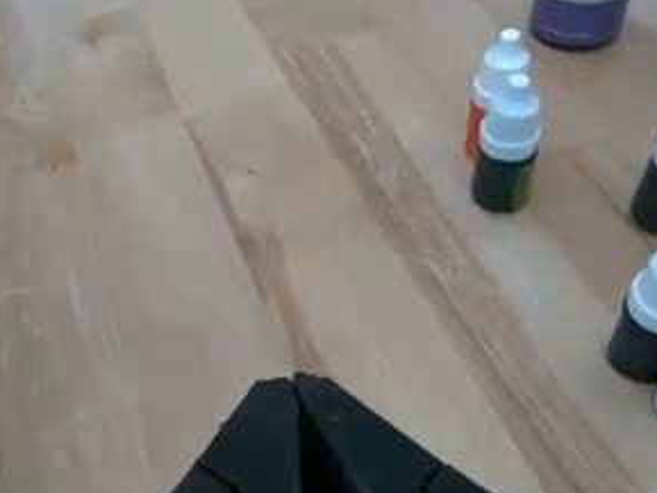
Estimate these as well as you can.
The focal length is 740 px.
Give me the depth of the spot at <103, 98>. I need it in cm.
31.2 cm.
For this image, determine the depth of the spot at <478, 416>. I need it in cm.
21.0 cm.
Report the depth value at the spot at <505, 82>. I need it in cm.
24.2 cm.
